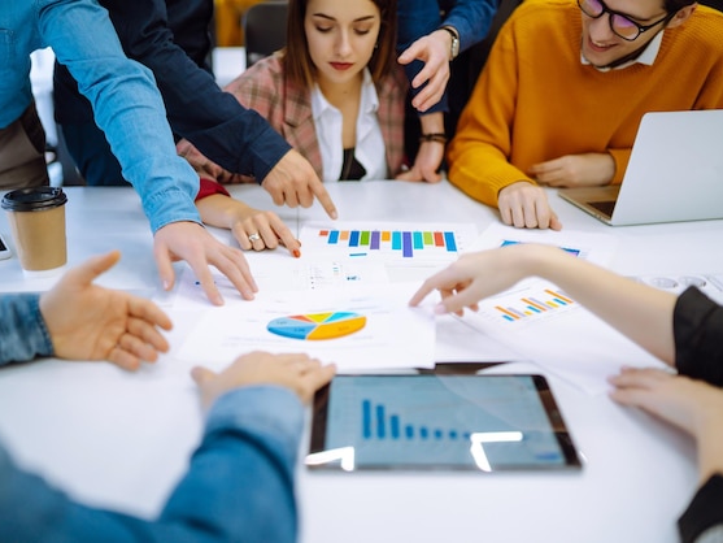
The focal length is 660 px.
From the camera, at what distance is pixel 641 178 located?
1.26 metres

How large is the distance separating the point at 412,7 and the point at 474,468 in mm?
1305

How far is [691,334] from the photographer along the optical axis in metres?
0.72

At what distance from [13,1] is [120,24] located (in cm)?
19

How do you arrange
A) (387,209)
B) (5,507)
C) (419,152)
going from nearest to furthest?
(5,507), (387,209), (419,152)

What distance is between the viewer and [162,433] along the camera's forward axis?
2.19 feet

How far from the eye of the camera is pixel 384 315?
901mm

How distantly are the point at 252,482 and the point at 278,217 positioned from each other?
0.79m

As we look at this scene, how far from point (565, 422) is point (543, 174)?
966mm

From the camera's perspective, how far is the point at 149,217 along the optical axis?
1056 mm

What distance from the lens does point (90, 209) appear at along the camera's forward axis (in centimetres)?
134

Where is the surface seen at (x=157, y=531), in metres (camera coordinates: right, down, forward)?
(-0.14, 0.18, 0.45)

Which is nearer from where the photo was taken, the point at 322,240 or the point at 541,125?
the point at 322,240

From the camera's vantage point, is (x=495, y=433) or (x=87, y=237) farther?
(x=87, y=237)

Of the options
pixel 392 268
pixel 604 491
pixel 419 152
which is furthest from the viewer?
pixel 419 152

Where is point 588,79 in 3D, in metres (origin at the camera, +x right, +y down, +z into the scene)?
(0.53, -0.45, 1.56)

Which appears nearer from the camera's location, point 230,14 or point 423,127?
point 423,127

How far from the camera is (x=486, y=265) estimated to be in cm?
85

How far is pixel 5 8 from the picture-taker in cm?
111

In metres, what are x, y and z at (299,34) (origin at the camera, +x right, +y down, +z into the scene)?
(-0.14, -0.55, 1.52)

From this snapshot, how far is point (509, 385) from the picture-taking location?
754 millimetres

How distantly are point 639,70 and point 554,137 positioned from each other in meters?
0.23

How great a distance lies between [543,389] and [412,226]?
59 cm
